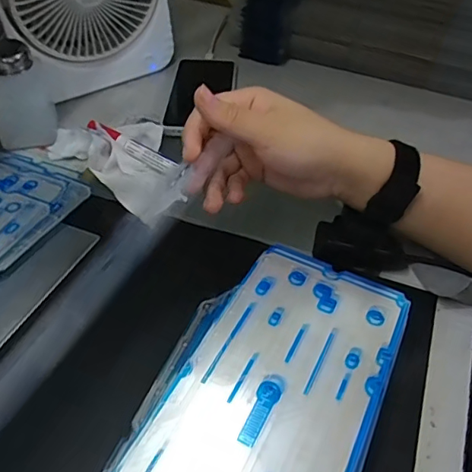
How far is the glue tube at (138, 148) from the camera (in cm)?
49.0
